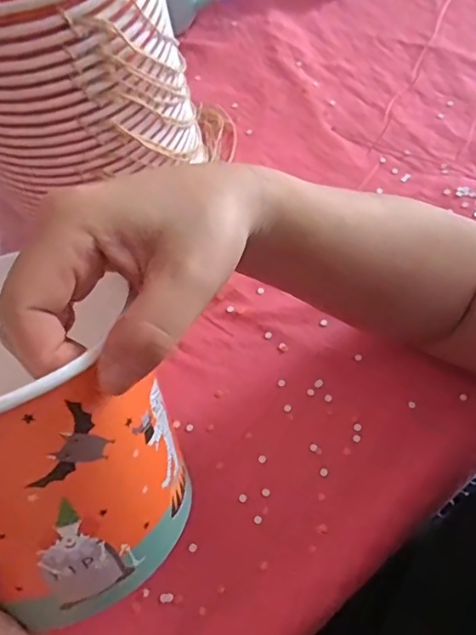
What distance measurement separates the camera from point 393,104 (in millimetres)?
523

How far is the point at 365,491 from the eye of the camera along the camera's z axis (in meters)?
0.34

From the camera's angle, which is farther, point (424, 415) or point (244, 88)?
point (244, 88)

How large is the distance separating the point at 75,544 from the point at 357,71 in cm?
50.9

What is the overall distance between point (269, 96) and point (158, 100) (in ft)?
0.67

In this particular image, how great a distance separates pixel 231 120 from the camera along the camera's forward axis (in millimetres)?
527

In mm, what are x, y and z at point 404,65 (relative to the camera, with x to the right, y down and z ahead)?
(169, -249, 557)

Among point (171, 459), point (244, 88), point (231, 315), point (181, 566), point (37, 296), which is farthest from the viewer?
point (244, 88)

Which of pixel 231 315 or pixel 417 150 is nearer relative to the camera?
pixel 231 315

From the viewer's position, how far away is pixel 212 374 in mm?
397

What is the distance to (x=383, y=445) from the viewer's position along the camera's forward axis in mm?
356

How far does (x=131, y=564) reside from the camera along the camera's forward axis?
242mm

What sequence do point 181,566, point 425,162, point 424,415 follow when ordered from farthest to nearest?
point 425,162, point 424,415, point 181,566

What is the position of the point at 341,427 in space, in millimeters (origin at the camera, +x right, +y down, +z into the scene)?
(74, 80, 365)

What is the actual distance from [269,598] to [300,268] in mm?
210

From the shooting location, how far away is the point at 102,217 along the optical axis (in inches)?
7.45

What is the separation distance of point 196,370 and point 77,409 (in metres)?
0.21

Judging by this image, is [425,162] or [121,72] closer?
[121,72]

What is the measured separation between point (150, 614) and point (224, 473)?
0.10 meters

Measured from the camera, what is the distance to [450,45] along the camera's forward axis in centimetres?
56.0

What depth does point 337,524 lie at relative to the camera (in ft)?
1.09

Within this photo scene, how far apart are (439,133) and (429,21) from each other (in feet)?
0.54

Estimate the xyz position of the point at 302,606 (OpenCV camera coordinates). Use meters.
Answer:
(0.041, 0.186, 0.314)
